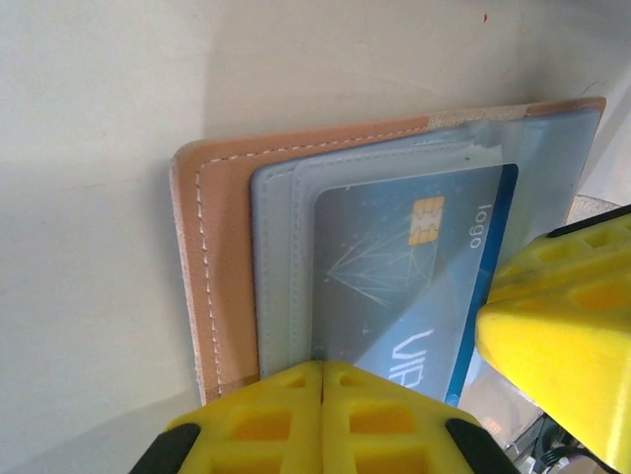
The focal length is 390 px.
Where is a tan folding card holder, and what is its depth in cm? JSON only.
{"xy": [223, 267], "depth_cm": 7.0}
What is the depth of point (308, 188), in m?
0.072
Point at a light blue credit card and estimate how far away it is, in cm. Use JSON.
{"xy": [395, 277], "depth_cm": 9.5}
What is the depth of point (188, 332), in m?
0.076
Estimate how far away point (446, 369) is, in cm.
12.6
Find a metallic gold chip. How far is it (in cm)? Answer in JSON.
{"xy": [426, 220], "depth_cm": 9.4}
